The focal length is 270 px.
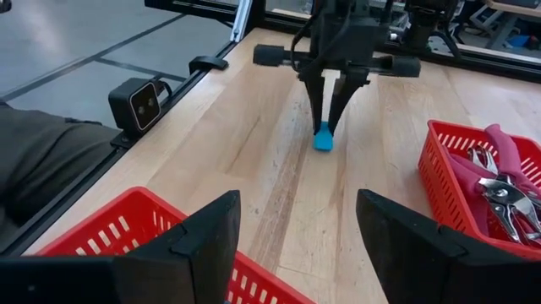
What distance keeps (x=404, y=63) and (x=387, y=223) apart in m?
0.25

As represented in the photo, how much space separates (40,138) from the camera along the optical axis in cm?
55.5

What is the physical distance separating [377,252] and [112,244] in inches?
6.66

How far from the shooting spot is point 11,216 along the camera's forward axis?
51.2cm

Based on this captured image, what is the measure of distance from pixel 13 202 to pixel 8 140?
0.413ft

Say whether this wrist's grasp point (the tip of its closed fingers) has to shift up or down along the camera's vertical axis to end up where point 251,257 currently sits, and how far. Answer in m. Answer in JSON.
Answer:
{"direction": "down", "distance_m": 0.065}

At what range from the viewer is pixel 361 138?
35.2 cm

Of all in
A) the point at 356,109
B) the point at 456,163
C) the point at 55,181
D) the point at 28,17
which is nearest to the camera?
the point at 456,163

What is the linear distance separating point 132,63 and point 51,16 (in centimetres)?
132.4

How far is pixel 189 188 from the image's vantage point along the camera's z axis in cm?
26.3

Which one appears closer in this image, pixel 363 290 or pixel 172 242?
pixel 172 242

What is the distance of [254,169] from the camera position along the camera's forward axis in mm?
291

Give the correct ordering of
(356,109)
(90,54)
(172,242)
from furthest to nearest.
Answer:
(90,54)
(356,109)
(172,242)

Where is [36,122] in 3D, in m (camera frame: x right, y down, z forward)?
(-0.508, -0.066, 0.585)

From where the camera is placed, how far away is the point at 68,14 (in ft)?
8.78

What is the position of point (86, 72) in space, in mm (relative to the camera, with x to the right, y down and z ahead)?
(-1315, -578, 1927)

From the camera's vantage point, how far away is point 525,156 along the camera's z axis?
0.28 metres

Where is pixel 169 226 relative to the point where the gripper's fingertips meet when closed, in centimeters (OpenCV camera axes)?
(-7.9, 3.1, 7.4)

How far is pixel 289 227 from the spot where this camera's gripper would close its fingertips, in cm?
14.2

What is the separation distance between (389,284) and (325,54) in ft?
0.72

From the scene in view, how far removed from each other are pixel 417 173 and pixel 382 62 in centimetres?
13.2

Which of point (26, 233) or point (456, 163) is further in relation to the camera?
point (456, 163)

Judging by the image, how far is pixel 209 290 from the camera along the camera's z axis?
7.0 cm

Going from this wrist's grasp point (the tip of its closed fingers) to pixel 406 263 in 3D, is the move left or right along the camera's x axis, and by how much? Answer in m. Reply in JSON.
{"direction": "right", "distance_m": 0.026}

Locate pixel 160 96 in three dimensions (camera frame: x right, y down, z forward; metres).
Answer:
(-0.160, -0.082, 0.393)

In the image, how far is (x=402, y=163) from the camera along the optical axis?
32.5 cm

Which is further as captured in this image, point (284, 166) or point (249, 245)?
point (284, 166)
